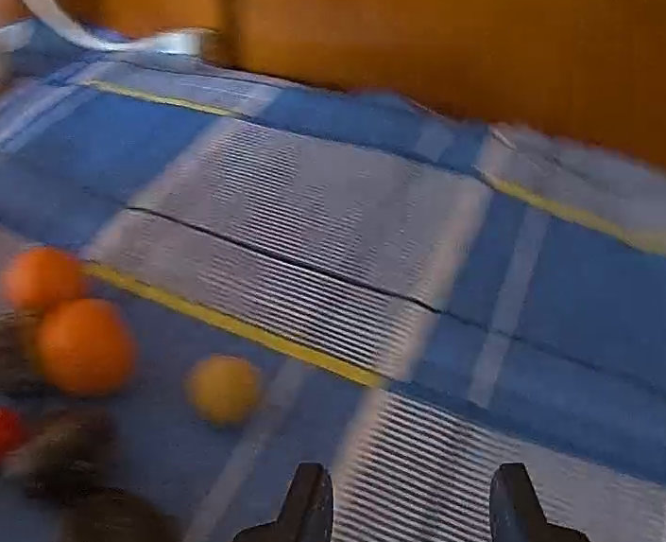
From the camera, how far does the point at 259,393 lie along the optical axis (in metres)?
0.242

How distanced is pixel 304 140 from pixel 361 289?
0.134 meters

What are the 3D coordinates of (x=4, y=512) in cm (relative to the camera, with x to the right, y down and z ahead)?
(-13.9, 9.3, 19.7)

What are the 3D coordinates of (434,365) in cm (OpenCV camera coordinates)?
(4.4, 4.2, 25.1)

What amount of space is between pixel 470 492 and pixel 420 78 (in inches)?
12.31

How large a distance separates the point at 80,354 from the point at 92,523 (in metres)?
0.072

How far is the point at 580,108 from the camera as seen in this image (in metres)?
0.377

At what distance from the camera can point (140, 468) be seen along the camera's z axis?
0.708ft

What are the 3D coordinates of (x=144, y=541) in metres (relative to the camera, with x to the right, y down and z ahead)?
(-0.067, 0.089, 0.174)

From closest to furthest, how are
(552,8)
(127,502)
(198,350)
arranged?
(127,502) < (198,350) < (552,8)

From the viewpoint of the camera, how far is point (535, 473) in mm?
213

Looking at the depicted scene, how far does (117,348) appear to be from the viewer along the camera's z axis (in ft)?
0.745

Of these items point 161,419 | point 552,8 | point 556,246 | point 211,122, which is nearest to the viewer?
point 161,419

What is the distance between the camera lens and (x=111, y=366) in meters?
0.225

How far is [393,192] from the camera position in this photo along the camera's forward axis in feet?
1.097

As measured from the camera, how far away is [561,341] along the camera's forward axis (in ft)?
0.849

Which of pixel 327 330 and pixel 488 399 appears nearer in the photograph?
pixel 488 399

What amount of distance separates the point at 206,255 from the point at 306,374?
0.301ft

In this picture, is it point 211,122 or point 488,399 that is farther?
point 211,122

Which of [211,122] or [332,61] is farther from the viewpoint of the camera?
[332,61]

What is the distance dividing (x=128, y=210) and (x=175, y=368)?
0.393 ft

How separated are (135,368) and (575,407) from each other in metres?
0.197

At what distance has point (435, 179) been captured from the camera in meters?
0.343
